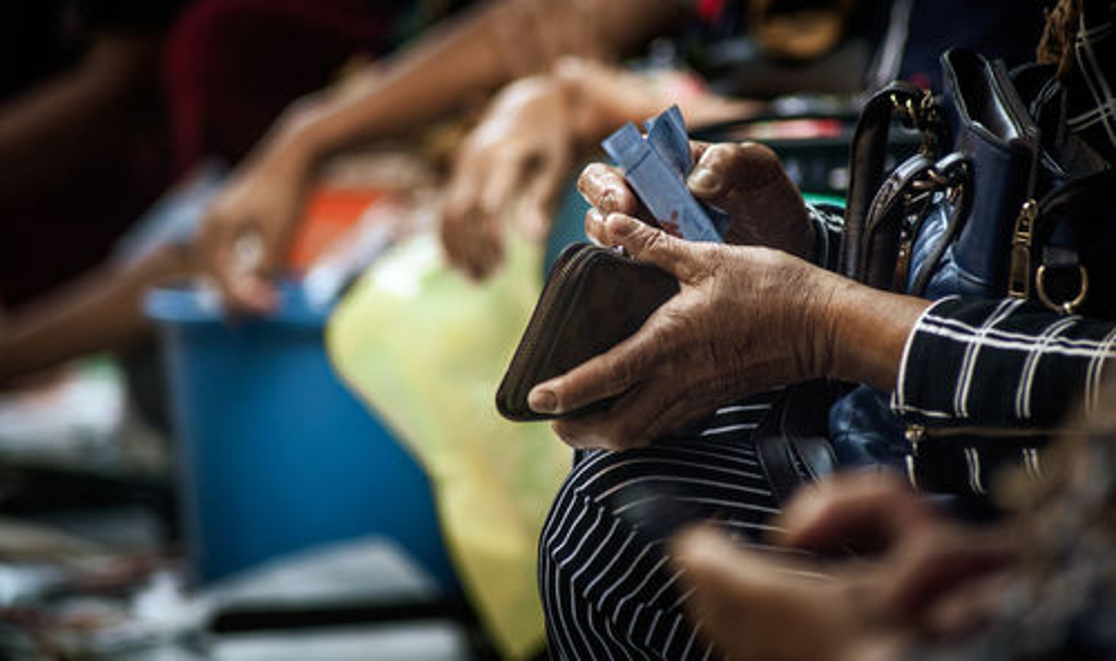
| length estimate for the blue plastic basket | 49 centimeters. |
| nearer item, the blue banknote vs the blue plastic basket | The blue banknote. |
